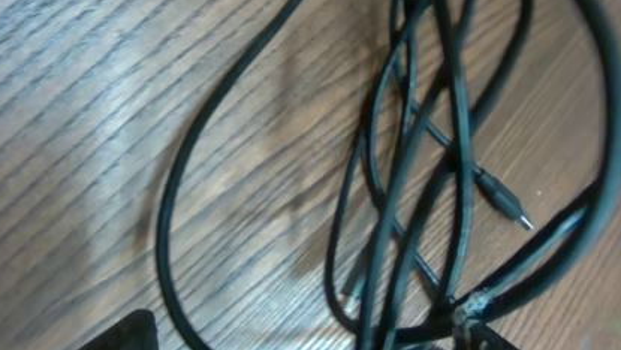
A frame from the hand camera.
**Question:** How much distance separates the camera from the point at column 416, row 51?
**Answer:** Approximately 24.2 cm

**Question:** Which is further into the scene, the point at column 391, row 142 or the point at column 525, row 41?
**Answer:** The point at column 525, row 41

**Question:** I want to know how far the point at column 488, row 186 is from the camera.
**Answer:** Approximately 27.6 cm

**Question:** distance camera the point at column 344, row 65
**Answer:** Approximately 22.9 cm

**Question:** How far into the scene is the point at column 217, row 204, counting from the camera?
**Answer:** Approximately 20.4 cm

